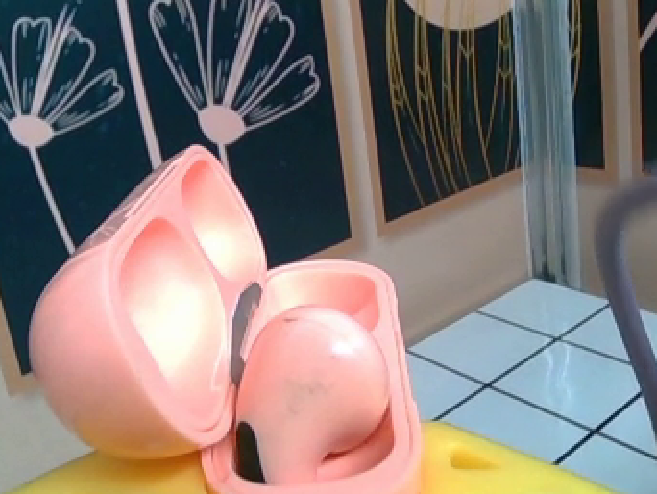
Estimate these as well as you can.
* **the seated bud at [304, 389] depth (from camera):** 78 mm.
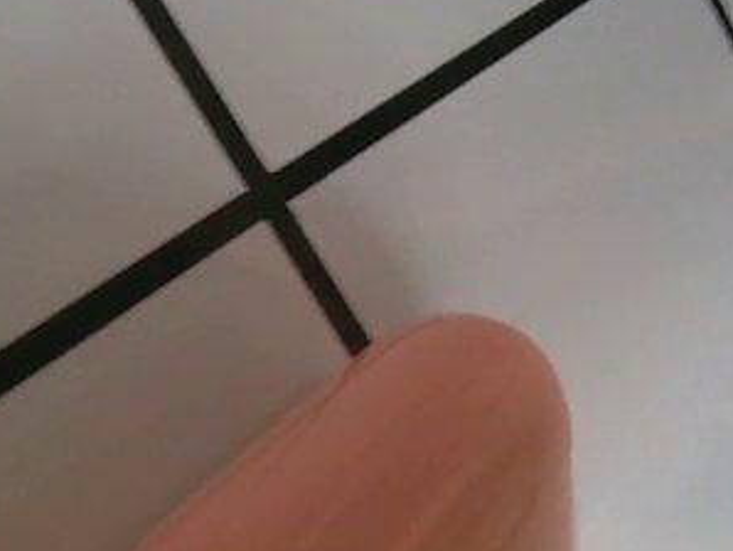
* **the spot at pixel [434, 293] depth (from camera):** 126 mm.
